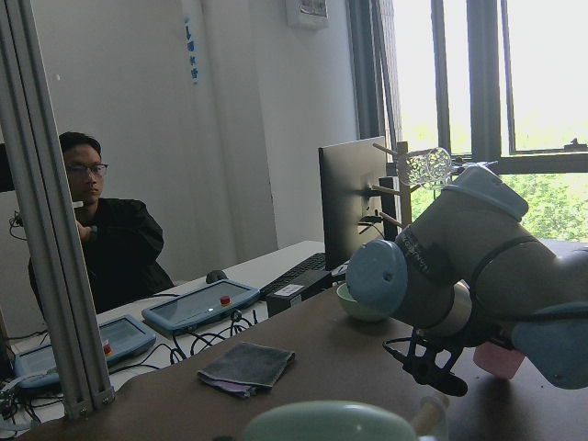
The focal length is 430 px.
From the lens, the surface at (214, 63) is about 101 in away.
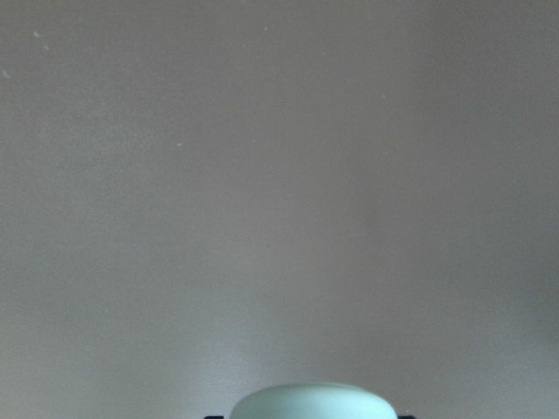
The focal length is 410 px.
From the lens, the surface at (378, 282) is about 10 in away.
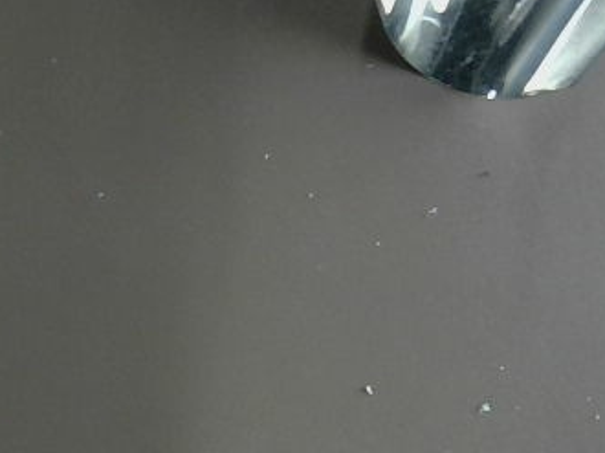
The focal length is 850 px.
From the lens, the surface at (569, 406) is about 11 in away.
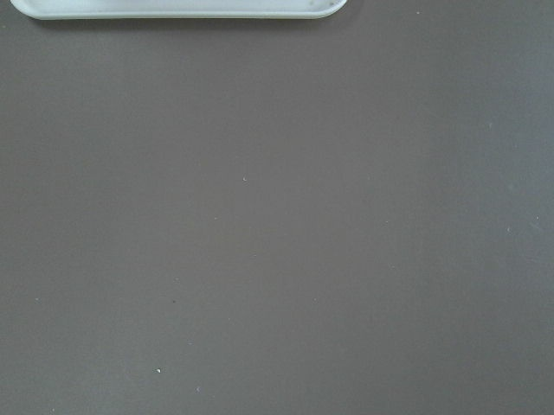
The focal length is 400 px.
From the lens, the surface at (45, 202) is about 14 in away.
